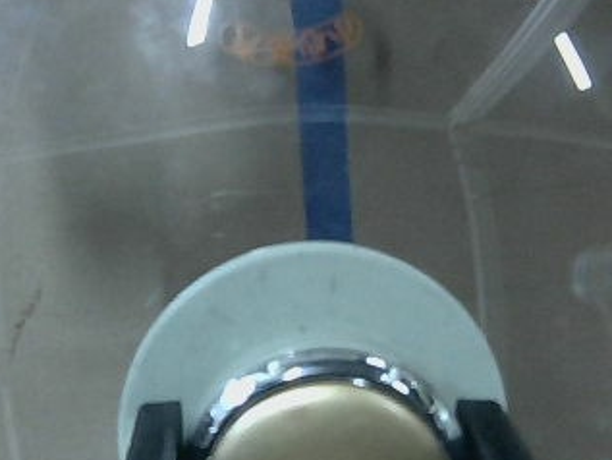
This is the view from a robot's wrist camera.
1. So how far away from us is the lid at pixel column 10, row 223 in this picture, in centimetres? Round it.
Estimated at 19 cm.
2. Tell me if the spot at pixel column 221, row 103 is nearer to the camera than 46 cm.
yes
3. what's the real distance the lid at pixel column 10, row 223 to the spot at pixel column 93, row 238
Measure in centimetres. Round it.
Looks like 2 cm.
